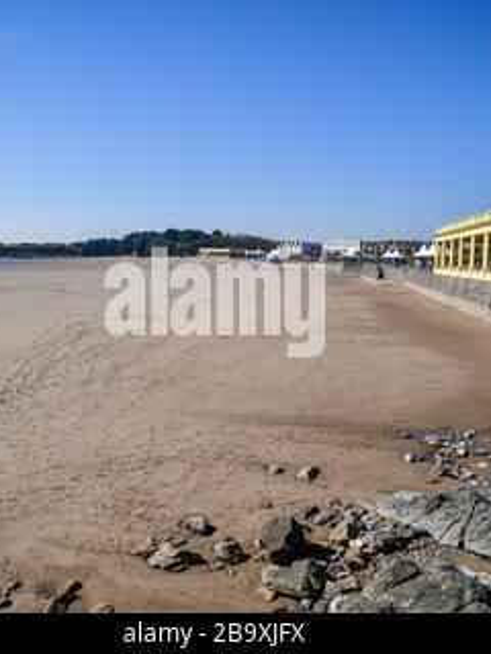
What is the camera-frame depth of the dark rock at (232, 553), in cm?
588.7
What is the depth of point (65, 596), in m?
5.152
